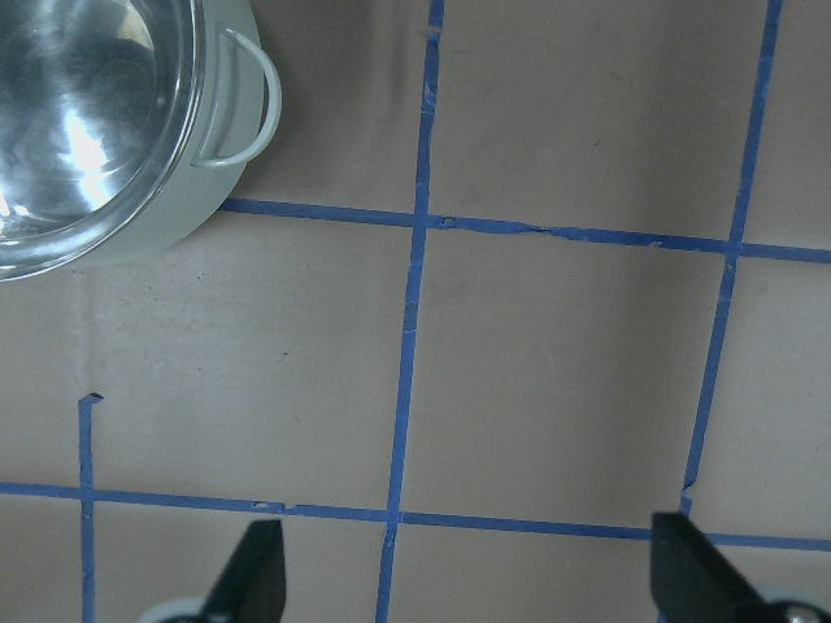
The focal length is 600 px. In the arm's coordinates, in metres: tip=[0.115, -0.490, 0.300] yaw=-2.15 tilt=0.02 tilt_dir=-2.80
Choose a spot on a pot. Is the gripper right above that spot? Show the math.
Pot: pixel (131, 97)
Spot straight below the gripper: (428, 338)
Error right in the picture ≈ -0.185 m
Error up in the picture ≈ 0.169 m
Picture right, in the arm's axes = (cos(yaw), sin(yaw)) = (cos(-2.15), sin(-2.15)) = (-0.547, -0.837)
Picture up, in the arm's axes = (-sin(yaw), cos(yaw)) = (0.837, -0.547)
Move = error right × picture right + error up × picture up = -0.185 × (-0.547, -0.837) + 0.169 × (0.837, -0.547) = (0.243, 0.062) m
New position = tip + move = (0.115, -0.490) + (0.243, 0.062) = (0.358, -0.428) m
Length of the move = √(0.243² + 0.062²) = 0.251 m
Lined up (within 0.02 m)? 0.251 ≥ 0.02, so no
